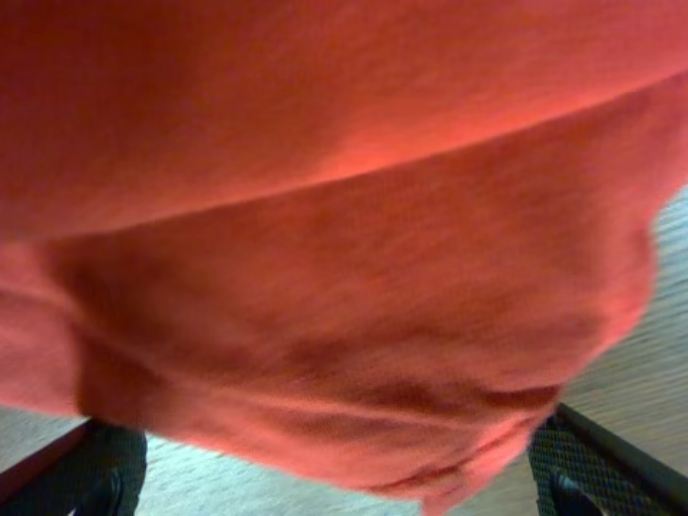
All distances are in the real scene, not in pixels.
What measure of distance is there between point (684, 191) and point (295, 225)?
2.27 inches

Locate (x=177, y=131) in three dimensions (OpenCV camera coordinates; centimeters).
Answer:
(-2.2, -1.7, 6.0)

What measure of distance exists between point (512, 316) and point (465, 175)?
2.2cm

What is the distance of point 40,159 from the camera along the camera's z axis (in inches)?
2.46

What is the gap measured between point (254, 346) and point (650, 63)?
0.210ft

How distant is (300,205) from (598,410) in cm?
7.9

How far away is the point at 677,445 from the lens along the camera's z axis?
0.10 metres

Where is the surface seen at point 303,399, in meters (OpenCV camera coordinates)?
(-0.006, 0.022, 0.072)

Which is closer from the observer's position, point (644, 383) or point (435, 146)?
point (435, 146)

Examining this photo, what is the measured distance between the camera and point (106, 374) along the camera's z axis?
0.261 ft

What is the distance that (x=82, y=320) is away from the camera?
0.07m

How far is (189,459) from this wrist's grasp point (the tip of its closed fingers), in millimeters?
44

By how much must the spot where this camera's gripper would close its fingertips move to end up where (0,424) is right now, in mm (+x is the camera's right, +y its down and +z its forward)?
(-81, 6, 15)

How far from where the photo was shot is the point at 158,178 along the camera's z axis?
63 millimetres

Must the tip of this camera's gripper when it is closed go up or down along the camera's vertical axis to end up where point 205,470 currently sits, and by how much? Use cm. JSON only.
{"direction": "down", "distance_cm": 2.0}

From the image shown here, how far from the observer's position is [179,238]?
67 millimetres

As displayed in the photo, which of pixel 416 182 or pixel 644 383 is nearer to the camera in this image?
pixel 416 182

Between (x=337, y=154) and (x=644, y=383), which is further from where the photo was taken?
(x=644, y=383)

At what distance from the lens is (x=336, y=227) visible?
0.07 metres

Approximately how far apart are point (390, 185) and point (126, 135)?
0.04 meters

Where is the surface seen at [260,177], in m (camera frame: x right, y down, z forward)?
(-0.011, -0.011, 0.063)

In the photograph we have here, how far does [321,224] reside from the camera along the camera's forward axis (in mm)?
65

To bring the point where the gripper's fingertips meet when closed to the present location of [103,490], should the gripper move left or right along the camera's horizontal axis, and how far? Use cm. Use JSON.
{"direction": "left", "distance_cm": 4.1}

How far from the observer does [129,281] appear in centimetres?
7.0

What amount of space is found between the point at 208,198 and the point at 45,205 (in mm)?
24
